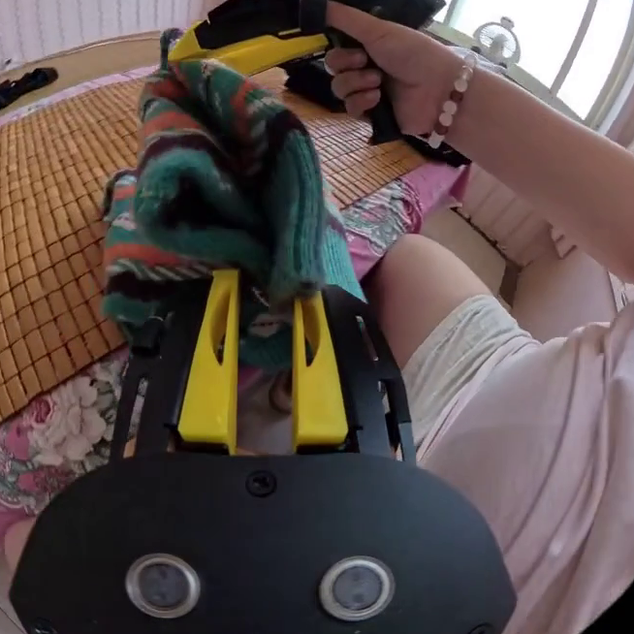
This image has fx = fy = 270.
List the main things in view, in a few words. Knitted garment, grippers, woven mat, floral fabric, fan, person
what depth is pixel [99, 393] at I'd say 233 mm.
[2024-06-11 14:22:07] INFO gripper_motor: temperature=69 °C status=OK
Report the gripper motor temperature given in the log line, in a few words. 69 °C
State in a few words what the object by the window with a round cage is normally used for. Blowing air to cool people
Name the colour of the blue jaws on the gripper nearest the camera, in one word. Yellow
